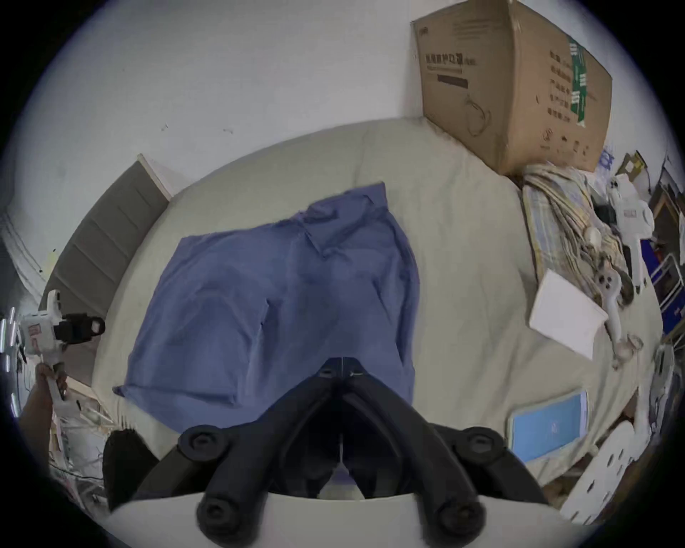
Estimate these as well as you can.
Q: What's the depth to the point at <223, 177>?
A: I'd say 72.3 centimeters.
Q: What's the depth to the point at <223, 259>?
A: I'd say 36.5 centimeters.
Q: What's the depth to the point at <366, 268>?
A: I'd say 27.2 centimeters.
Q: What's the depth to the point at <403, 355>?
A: I'd say 21.1 centimeters.
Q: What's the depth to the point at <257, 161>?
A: I'd say 69.9 centimeters.
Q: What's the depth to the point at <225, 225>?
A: I'd say 45.9 centimeters.
